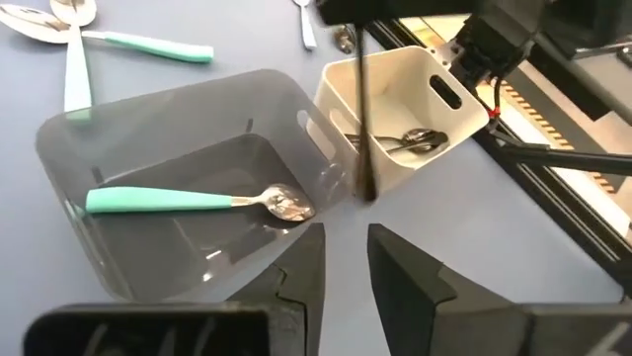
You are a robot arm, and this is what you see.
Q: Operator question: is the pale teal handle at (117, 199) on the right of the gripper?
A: no
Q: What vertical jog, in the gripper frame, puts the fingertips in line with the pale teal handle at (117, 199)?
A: down 4.3 cm
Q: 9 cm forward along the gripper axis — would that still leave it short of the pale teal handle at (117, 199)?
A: yes
